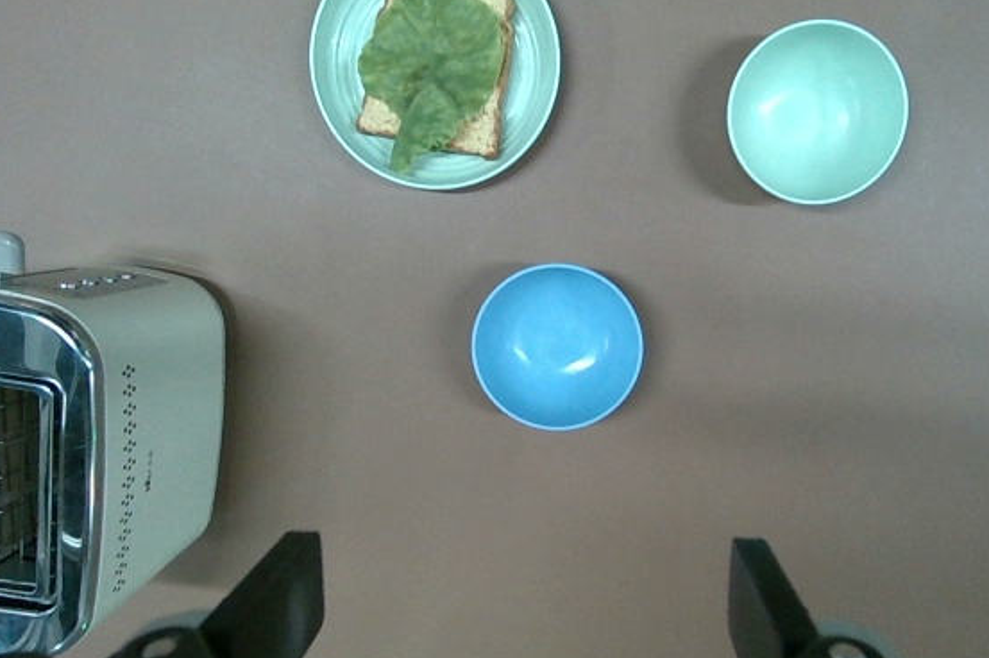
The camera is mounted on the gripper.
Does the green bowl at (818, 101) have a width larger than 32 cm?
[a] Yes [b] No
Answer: [b] No
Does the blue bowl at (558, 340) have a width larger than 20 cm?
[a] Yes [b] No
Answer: [b] No
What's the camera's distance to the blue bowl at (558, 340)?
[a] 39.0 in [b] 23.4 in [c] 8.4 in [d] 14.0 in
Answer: [b] 23.4 in
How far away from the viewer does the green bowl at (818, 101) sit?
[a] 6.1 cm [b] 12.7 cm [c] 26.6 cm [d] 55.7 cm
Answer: [d] 55.7 cm
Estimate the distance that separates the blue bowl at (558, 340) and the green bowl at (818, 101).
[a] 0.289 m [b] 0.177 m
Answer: [a] 0.289 m
